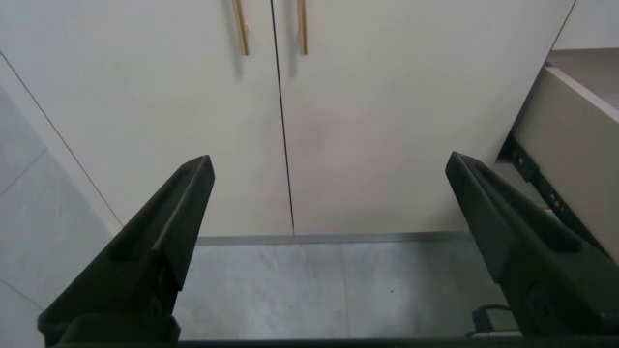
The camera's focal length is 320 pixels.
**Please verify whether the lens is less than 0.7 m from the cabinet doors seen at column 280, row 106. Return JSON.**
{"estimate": true}

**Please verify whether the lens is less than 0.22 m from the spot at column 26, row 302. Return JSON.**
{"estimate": false}

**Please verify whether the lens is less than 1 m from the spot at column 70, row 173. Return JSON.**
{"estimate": true}

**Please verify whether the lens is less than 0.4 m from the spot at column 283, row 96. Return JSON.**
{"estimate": false}

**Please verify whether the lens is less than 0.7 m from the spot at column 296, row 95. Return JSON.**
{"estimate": true}

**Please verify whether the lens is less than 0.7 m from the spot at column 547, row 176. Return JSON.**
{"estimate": true}

